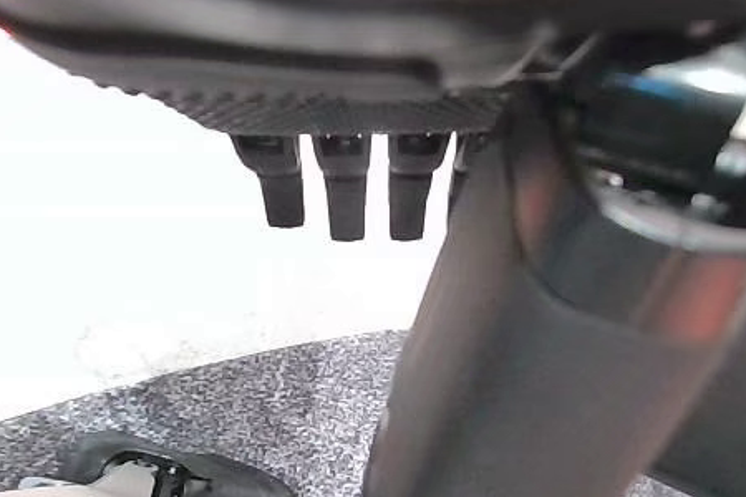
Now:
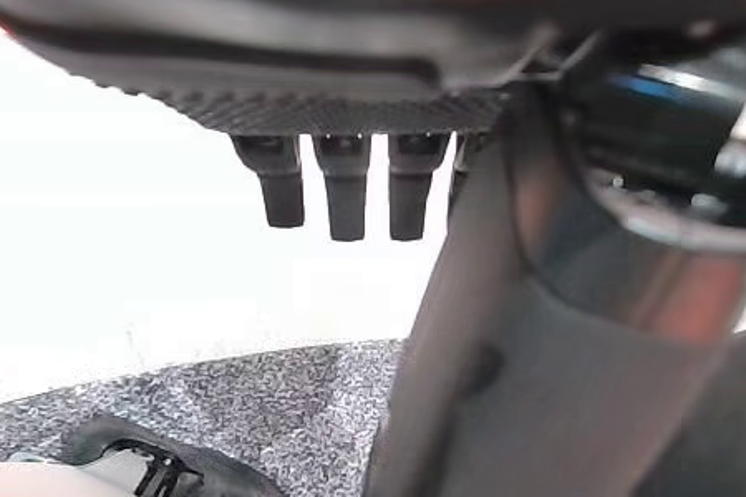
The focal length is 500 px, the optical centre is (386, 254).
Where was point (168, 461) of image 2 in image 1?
[173, 470]
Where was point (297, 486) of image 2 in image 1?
[305, 484]
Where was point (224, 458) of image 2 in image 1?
[229, 462]
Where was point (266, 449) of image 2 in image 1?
[270, 450]
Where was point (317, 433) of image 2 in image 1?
[320, 429]
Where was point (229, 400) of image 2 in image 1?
[229, 403]
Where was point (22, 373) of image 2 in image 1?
[9, 392]
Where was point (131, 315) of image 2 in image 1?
[120, 324]
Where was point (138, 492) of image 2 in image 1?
out of view
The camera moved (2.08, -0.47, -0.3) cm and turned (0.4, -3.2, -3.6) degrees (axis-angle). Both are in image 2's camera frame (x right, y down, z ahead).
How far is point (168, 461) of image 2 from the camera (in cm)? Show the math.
Same point in image 1: (173, 470)
Lens distortion: small
Corrected for the turn = (173, 470) rotated by (-0.4, 3.2, 3.6) degrees = (192, 457)
Parallax in x = 192 - 168 = 24 px
Pixels from centre = 192 - 386 = -194 px
Depth = (focal length × move right - pixels from centre × move ahead) / parallax = (500 × 2.08 - (-194) × (-0.3)) / 24 = (1040 - 58.2) / 24 = 981.8 / 24 = 40.9 cm
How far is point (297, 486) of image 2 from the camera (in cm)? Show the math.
Same point in image 1: (305, 484)
Lens distortion: small
Corrected for the turn = (305, 484) rotated by (-0.4, 3.2, 3.6) degrees = (319, 482)
Parallax in x = 319 - 297 = 22 px
Pixels from centre = 319 - 386 = -67 px
Depth = (focal length × move right - pixels from centre × move ahead) / parallax = (500 × 2.08 - (-67) × (-0.3)) / 22 = (1040 - 20.1) / 22 = 1019.9 / 22 = 46.4 cm
